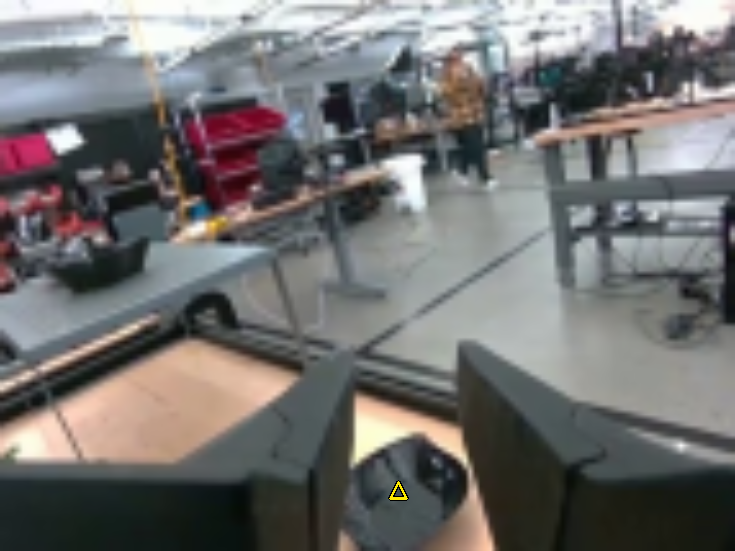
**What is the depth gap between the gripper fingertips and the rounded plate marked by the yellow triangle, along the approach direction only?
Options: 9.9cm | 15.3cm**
15.3cm

